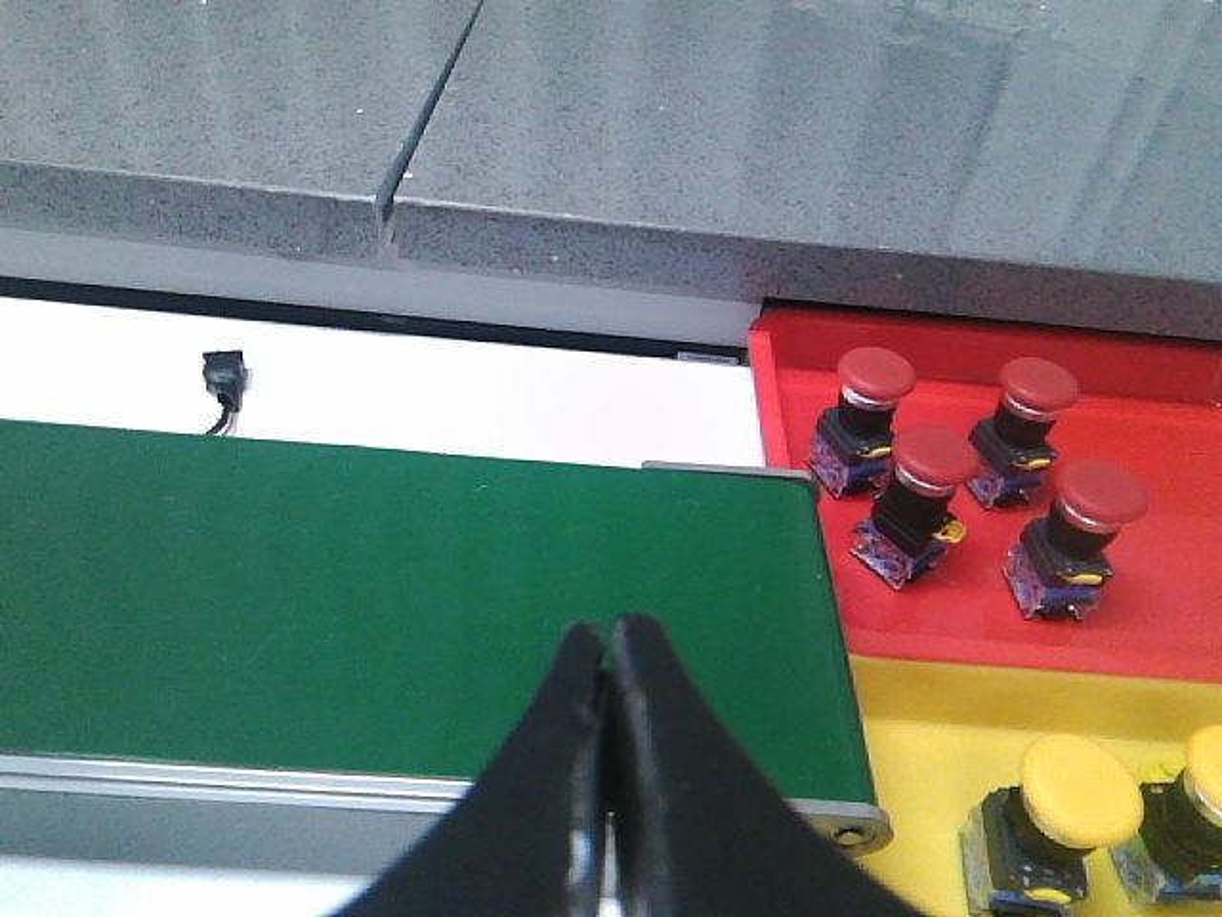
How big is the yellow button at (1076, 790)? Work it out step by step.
Actual size ~ 3.6 cm
Edges: (1024, 790), (1138, 790)
Apparent size = 1138 - 1024 = 114 px
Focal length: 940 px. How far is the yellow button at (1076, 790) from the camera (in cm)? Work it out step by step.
Distance from the camera = focal length * actual size / apparent size = 940 * 3.6 / 114 = 29.7 cm
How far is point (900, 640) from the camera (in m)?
0.400
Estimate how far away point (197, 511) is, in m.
0.372
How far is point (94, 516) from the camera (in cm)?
36.5
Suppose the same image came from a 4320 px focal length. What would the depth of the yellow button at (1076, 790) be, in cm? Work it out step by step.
Distance from the camera = focal length * actual size / apparent size = 4320 * 3.6 / 114 = 136.4 cm
